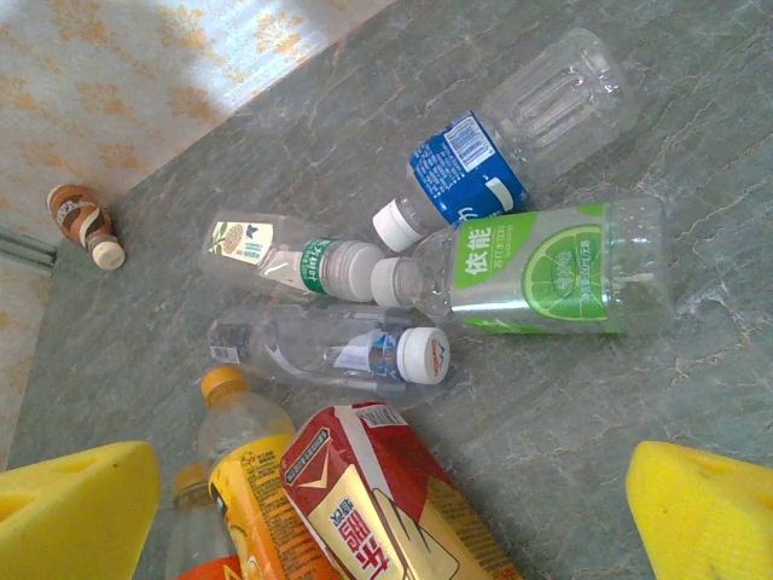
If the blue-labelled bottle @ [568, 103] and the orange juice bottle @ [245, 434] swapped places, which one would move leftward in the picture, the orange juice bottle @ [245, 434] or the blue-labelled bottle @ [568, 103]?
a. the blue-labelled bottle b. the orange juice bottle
a.

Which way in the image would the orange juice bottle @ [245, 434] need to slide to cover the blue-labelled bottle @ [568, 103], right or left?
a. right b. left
a.

